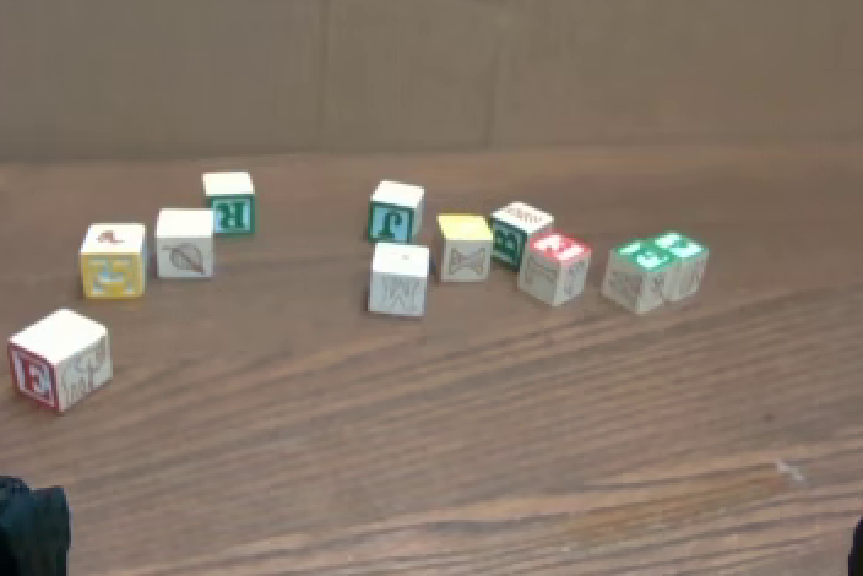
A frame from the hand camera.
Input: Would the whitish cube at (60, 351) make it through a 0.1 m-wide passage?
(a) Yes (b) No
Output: a
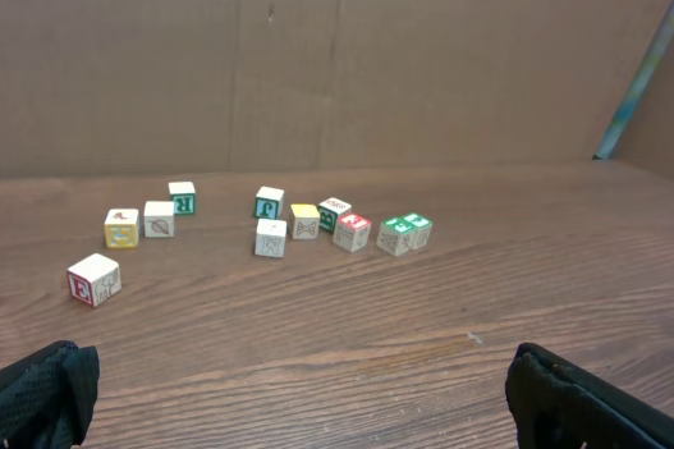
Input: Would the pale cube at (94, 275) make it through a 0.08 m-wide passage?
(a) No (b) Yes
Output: b
